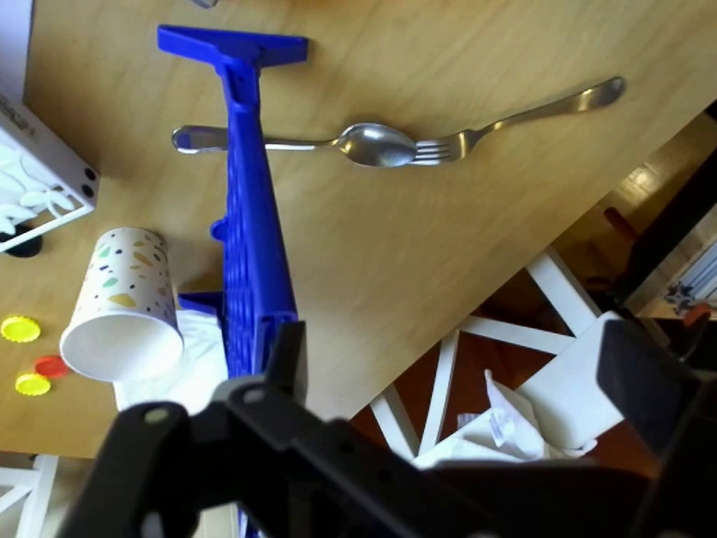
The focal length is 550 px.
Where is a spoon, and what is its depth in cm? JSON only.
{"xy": [374, 144], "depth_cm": 44.4}
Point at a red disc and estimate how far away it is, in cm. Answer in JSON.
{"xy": [48, 365], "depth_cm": 57.5}
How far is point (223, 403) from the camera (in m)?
0.114
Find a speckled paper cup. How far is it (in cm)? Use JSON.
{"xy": [122, 342], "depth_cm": 46.9}
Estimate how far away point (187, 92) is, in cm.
39.6
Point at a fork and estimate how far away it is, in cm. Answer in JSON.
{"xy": [441, 150], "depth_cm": 45.9}
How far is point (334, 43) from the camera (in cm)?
39.3
